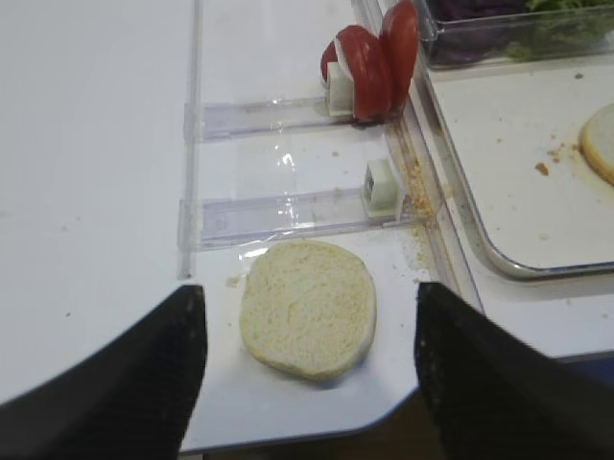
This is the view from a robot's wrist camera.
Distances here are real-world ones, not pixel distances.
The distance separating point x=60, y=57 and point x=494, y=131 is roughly 39.8 centimeters.
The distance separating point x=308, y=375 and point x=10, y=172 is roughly 28.5 centimeters.
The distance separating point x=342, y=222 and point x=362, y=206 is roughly 2.0 centimeters.
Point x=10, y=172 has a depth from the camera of 37.2 centimeters.
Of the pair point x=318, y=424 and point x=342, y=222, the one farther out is point x=342, y=222.
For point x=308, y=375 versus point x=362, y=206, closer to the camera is point x=308, y=375.
